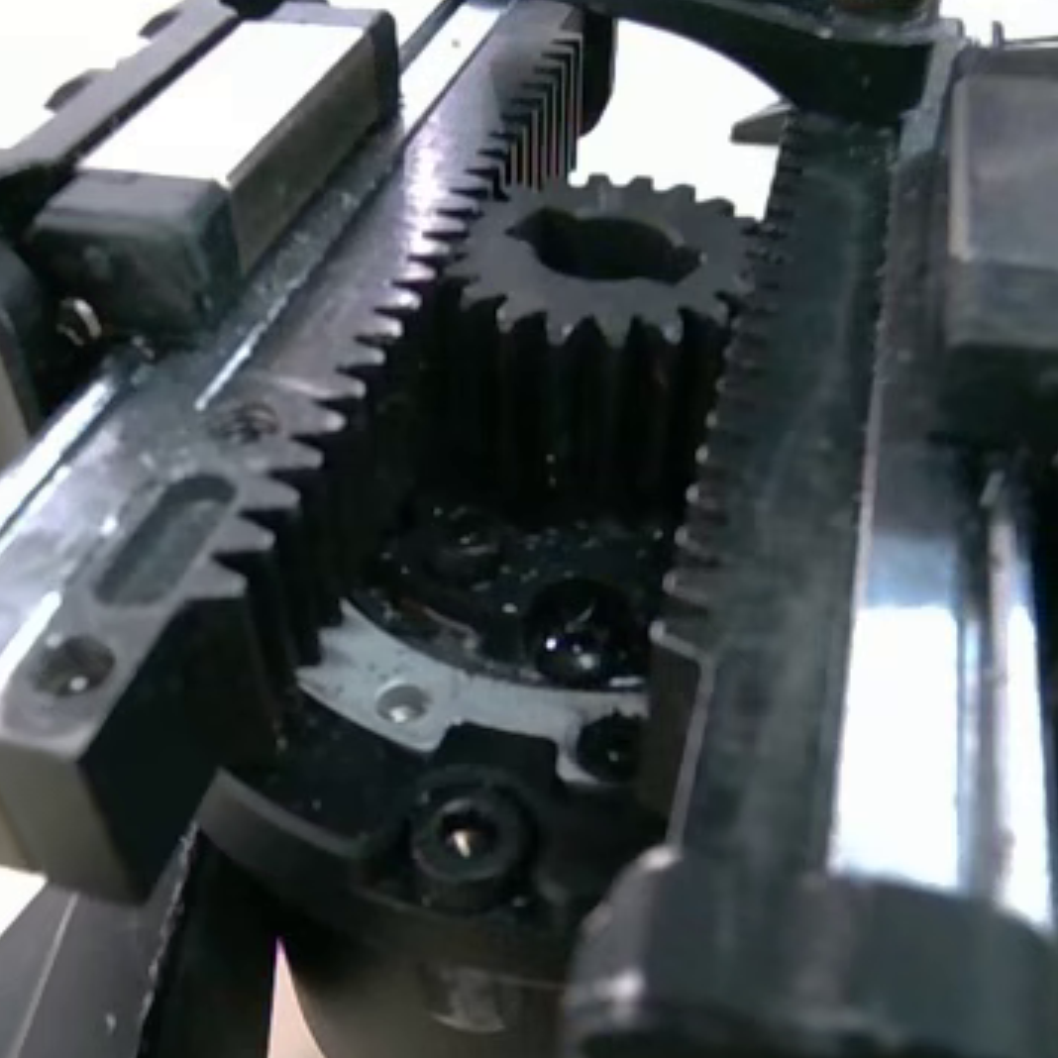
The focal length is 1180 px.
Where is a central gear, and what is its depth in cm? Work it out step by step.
Pixel: (592, 295)
Opposite edges: (588, 514), (600, 178)
Apparent span = √((600 − 588)² + (514 − 178)²) = 336 px
Actual span ≈ 2.0 cm
Distance from the camera = focal length × actual span ÷ apparent span = 1180 × 2.0 ÷ 336 = 7.0 cm
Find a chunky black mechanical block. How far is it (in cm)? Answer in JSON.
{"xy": [539, 506], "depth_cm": 7.1}
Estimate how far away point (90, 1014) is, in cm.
6.3
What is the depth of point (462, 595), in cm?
6.6
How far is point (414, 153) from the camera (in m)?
0.070
